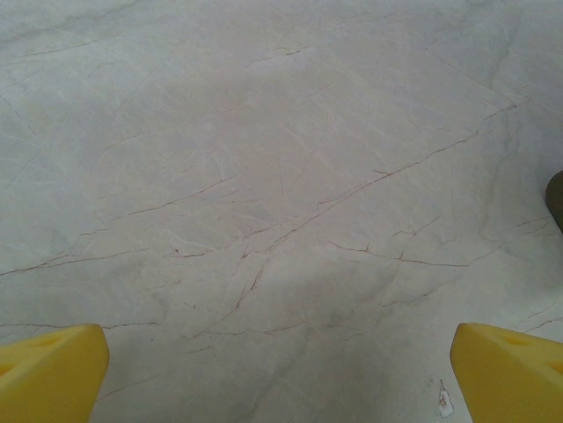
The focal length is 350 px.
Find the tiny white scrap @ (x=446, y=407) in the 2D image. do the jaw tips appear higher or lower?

In the 2D image, the jaw tips appear higher than the tiny white scrap @ (x=446, y=407).

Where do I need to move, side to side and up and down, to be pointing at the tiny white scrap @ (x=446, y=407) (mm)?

That's 60 mm to the right and 44 mm down.

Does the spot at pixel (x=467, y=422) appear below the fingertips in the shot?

Yes.

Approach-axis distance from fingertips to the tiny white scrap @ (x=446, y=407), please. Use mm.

It's 11 mm.

